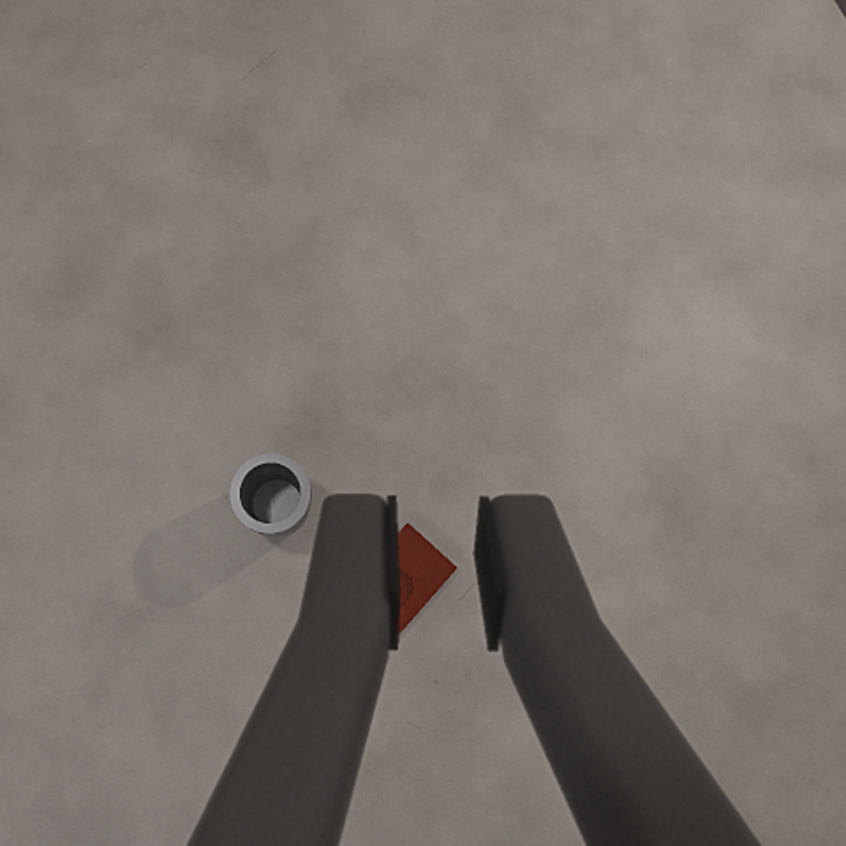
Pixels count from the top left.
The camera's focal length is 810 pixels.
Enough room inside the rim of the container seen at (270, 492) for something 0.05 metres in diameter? no
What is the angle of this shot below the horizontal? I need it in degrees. 76°
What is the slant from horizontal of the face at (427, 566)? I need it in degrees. 0°
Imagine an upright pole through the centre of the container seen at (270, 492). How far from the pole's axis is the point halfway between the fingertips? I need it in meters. 0.07 metres
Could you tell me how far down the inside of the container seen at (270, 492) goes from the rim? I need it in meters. 0.04 metres
